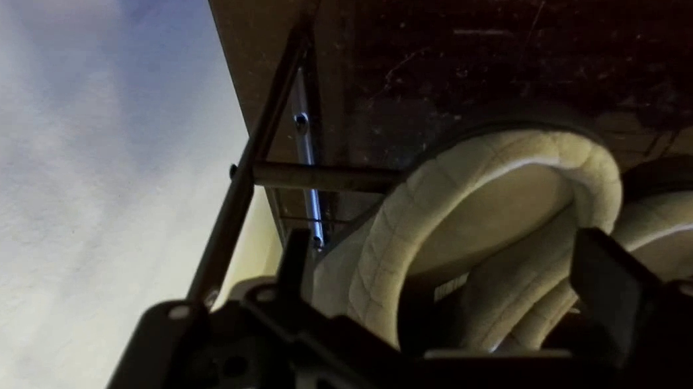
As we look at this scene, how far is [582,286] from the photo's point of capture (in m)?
0.153

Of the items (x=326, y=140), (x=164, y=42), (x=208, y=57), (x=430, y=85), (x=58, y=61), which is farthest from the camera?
(x=208, y=57)

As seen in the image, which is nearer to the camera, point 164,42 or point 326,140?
point 326,140

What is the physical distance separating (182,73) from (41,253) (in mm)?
353

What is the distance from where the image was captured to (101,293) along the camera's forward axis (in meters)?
0.668

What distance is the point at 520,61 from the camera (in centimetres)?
35.0

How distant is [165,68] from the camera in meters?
0.737

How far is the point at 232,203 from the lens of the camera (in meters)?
0.264

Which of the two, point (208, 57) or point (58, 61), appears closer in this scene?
point (58, 61)

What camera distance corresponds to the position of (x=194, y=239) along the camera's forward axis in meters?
0.889

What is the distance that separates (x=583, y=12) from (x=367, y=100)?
0.557 ft

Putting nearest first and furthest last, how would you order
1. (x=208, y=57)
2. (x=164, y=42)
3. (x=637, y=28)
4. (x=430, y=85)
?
1. (x=637, y=28)
2. (x=430, y=85)
3. (x=164, y=42)
4. (x=208, y=57)

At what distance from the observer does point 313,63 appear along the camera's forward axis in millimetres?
386

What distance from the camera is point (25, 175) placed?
525mm

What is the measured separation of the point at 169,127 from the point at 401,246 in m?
0.639

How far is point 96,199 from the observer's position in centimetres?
63.3

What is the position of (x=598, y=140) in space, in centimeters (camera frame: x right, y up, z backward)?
(9.9, 2.1, -18.9)

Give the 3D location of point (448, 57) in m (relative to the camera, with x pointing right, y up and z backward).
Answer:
(0.076, 0.103, -0.359)

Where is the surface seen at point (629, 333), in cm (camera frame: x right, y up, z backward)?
(7.4, -3.6, -12.6)

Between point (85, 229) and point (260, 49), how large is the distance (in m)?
0.387

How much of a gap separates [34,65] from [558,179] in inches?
21.41

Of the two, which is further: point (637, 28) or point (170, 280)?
point (170, 280)

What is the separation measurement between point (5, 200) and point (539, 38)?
525 millimetres
